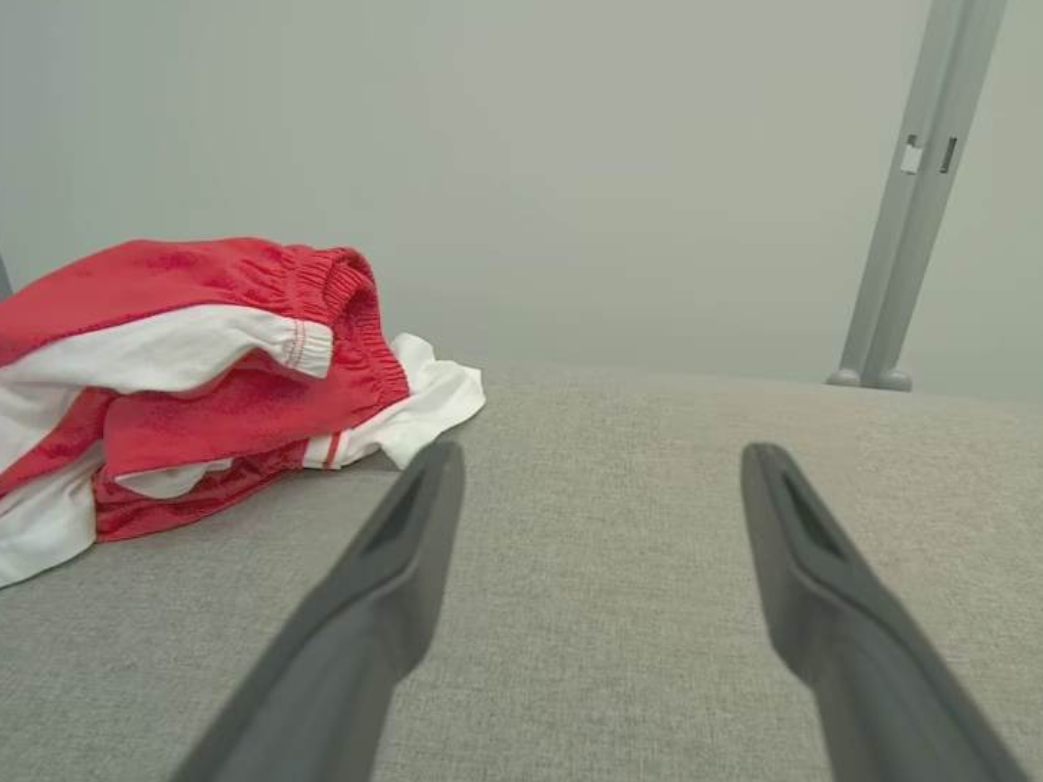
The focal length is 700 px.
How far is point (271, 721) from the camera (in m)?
0.064
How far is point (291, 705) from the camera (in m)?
0.066
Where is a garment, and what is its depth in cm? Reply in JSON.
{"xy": [137, 392], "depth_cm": 26.2}
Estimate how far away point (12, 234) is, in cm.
70.9
